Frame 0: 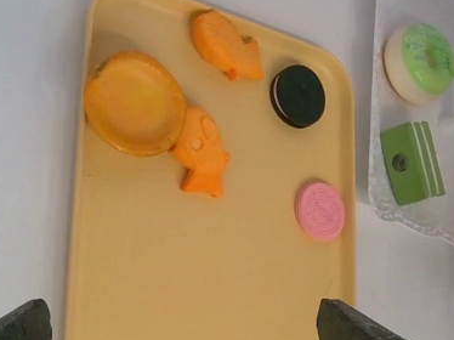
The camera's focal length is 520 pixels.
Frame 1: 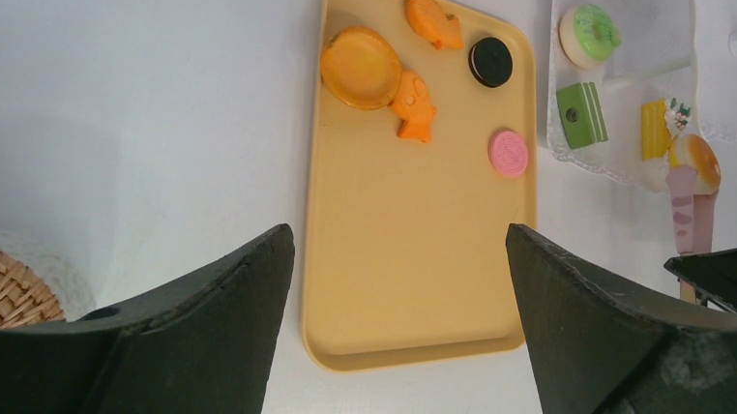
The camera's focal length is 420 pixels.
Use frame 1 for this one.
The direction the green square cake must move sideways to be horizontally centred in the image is left.
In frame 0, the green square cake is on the right.
